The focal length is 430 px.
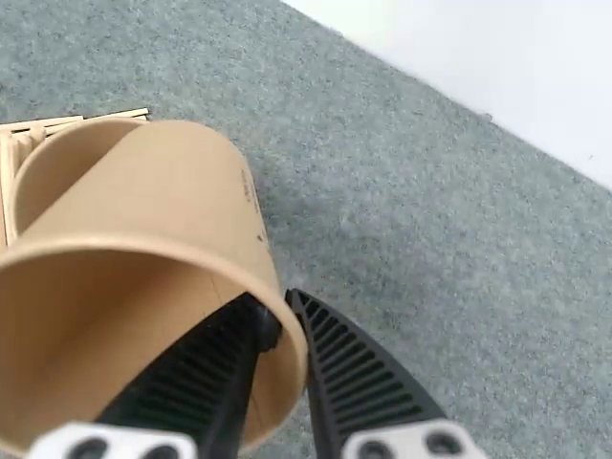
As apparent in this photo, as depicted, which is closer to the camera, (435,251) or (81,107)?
(81,107)

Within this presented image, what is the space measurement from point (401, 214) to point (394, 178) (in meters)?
0.04

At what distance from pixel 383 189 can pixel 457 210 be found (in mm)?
85

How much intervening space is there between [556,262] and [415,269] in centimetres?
17.2

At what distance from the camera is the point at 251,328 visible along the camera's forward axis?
11.2 centimetres

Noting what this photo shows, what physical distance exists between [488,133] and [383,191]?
162 mm

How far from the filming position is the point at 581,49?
41.4cm

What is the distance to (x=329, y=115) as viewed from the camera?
17.32 inches

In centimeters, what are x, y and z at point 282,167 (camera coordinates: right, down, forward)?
(-1.8, -5.4, 40.4)

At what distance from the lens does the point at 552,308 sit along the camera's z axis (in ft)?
1.47

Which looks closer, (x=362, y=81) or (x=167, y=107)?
(x=167, y=107)

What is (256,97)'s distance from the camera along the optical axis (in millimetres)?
422

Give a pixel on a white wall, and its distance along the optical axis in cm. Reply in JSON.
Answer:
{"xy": [477, 67], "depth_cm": 47.2}

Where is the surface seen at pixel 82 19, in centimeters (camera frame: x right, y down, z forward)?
(-19.6, -18.4, 39.0)

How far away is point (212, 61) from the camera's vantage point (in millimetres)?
421

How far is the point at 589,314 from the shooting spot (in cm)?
46.0

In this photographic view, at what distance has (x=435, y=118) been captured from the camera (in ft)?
1.58

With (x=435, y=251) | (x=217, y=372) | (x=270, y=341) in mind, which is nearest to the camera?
(x=217, y=372)

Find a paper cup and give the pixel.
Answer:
(143, 201)
